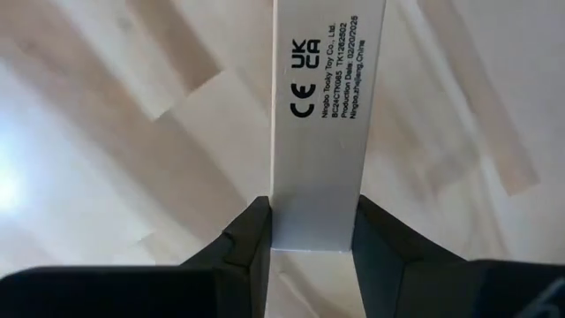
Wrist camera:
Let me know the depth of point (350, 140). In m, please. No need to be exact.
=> 0.08 m.
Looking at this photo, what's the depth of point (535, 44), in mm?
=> 128 mm.
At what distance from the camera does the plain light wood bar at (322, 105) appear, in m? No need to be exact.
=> 0.08 m.
